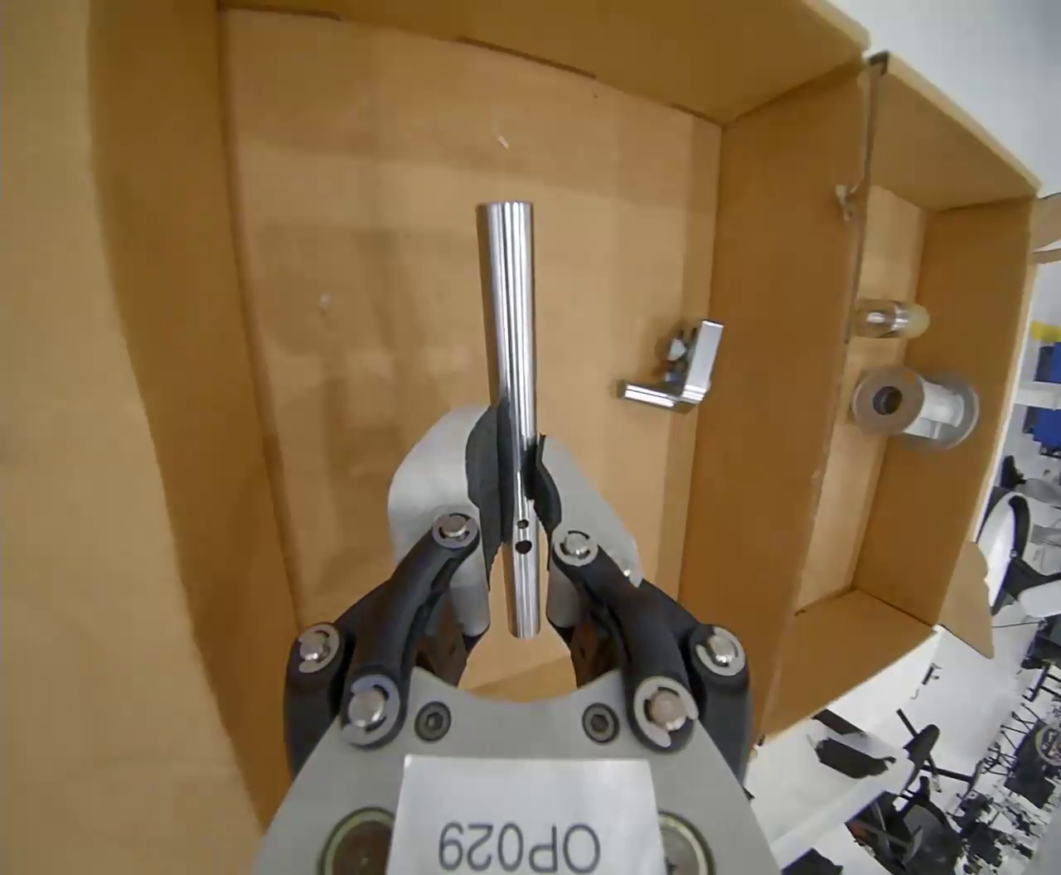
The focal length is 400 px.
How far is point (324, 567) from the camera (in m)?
0.15
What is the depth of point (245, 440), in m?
0.11
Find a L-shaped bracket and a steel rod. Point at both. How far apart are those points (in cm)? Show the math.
L-shaped bracket: pixel (674, 379), depth ≈ 18.5 cm
Steel rod: pixel (510, 315), depth ≈ 10.5 cm
Gap across the image ≈ 7.6 cm
Depth gap = 18.5 − 10.5 = 8.0 cm
Total distance = √(gap across the image² + depth gap²) = √(7.6² + 8.0²) = 11.0 cm
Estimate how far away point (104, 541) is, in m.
0.07
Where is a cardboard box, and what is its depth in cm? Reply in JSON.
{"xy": [165, 415], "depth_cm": 7.4}
